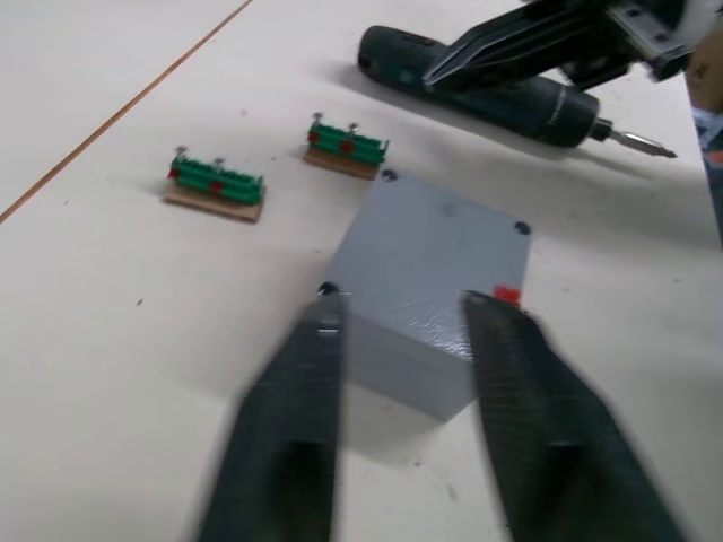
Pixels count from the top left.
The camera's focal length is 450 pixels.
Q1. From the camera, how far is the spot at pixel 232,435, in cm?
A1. 6.3 centimeters

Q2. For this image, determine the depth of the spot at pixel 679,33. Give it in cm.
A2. 18.6 centimeters

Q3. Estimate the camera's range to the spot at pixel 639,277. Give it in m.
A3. 0.264 meters

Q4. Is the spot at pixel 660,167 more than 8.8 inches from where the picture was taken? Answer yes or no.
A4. yes

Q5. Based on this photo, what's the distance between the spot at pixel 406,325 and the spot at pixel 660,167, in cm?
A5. 29.3 centimeters

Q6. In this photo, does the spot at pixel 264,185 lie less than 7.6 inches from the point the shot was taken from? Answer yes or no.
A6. no

